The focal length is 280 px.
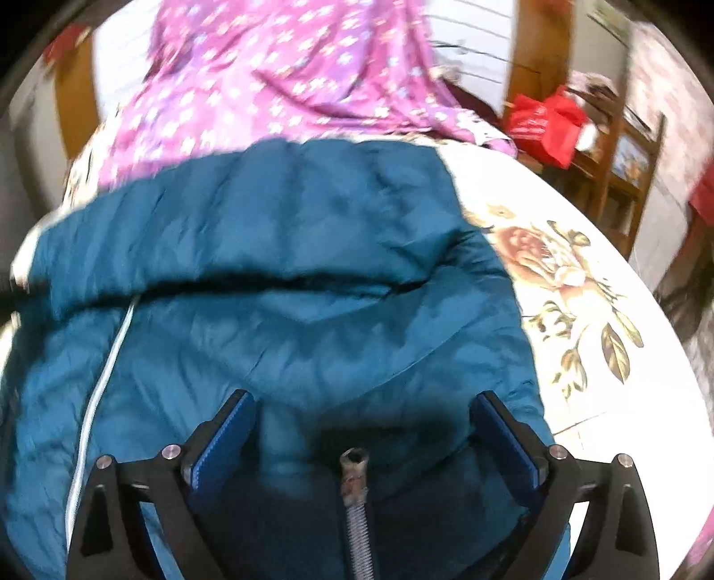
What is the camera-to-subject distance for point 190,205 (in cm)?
17.0

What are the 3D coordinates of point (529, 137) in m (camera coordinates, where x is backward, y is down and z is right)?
(-0.727, -0.677, 0.640)

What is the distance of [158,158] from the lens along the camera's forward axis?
1.580ft

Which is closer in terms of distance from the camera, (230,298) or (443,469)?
(443,469)

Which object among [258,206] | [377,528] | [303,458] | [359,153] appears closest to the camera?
[377,528]

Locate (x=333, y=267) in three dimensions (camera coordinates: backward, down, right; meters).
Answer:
(-0.163, -0.030, -0.016)

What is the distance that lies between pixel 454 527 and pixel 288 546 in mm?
68

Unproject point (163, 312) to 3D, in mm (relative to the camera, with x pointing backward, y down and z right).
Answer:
(-152, -3, -132)

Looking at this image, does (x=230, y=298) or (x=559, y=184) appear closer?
(x=230, y=298)

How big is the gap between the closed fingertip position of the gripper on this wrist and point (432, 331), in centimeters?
5.3

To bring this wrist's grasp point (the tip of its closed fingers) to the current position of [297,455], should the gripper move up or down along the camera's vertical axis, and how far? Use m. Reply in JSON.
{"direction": "down", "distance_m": 0.025}

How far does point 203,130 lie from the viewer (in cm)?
52.8

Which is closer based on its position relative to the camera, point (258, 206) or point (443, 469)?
point (443, 469)

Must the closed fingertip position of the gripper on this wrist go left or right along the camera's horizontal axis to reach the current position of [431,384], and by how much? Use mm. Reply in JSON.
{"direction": "right", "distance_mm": 34}

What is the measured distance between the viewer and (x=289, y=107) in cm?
67.4

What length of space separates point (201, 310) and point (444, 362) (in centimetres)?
14.8

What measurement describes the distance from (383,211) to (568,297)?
19.8 centimetres

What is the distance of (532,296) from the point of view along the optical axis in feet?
0.68

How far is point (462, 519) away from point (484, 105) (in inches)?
49.26

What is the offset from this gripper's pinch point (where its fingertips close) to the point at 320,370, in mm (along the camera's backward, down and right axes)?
(-7, -9, -21)

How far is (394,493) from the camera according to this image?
99 millimetres

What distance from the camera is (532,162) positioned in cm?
73.5

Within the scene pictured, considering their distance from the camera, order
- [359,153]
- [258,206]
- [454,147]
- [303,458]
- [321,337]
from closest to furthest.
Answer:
[303,458] → [321,337] → [258,206] → [359,153] → [454,147]

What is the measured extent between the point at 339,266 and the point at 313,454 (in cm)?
10.6

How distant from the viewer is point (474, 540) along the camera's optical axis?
79 millimetres

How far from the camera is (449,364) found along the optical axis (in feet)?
0.45
